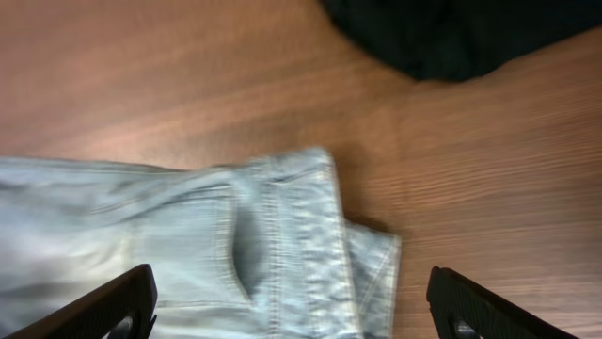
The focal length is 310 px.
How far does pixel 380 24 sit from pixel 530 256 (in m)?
0.238

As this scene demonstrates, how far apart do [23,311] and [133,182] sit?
8.34 inches

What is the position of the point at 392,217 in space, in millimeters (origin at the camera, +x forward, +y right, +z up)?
(282, 87, -46)

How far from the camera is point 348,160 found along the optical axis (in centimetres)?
29.1

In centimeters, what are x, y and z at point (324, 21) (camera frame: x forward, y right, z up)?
(29.5, 2.6, 14.3)

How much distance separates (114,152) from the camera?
0.341 m

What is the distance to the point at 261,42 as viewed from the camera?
30.8 centimetres

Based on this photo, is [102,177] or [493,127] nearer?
[493,127]

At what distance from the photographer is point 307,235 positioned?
0.854ft

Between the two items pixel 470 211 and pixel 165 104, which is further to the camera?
pixel 165 104

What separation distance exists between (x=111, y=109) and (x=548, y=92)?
433mm

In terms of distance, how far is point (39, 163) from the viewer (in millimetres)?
361

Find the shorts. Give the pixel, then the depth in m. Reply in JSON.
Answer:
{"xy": [281, 246], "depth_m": 0.268}

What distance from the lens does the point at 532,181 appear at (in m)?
0.259

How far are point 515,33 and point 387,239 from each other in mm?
203

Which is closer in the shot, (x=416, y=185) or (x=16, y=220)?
(x=416, y=185)

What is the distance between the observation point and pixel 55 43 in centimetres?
35.8

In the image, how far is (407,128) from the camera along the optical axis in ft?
0.918
